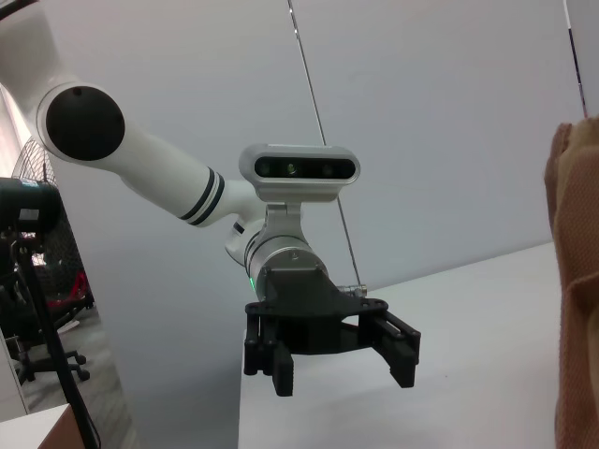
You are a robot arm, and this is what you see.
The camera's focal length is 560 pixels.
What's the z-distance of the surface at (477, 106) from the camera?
Roughly 876 millimeters
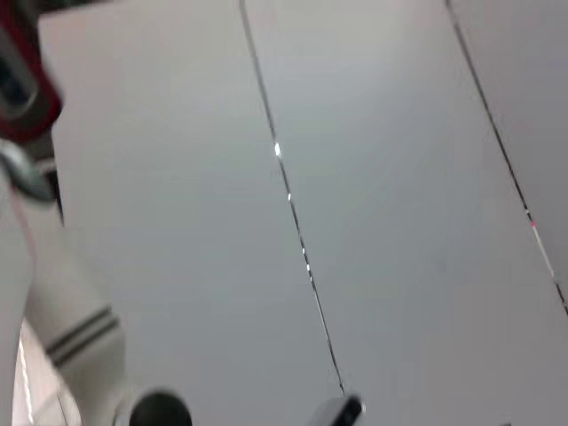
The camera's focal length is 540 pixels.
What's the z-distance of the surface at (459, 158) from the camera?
Roughly 982 millimeters
